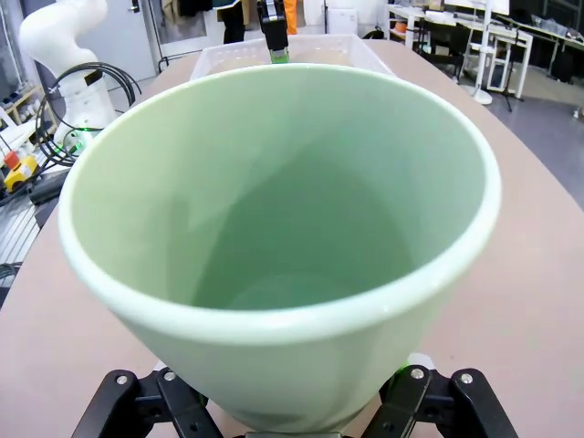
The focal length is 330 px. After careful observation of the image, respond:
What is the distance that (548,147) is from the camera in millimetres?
1948

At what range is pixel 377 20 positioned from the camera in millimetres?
3378

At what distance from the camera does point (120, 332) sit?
0.207 meters

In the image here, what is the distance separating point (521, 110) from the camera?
239.3 cm

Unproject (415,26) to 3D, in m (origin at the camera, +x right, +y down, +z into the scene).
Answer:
(1.036, -1.718, 2.308)

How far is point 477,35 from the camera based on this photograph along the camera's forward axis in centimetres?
229.3

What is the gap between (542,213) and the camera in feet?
0.859

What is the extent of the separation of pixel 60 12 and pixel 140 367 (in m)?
0.701

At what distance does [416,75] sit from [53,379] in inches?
26.02

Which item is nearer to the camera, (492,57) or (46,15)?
(46,15)

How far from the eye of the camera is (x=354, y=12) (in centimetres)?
308.0

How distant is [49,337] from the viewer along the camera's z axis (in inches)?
7.95

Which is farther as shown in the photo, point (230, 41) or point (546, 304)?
point (230, 41)

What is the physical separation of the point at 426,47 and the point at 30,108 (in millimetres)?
3617

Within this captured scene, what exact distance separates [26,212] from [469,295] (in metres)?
0.809

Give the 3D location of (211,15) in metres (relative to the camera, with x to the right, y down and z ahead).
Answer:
(-0.949, -2.477, 3.205)

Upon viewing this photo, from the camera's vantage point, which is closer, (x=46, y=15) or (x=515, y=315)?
(x=515, y=315)

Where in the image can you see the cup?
[275, 229]
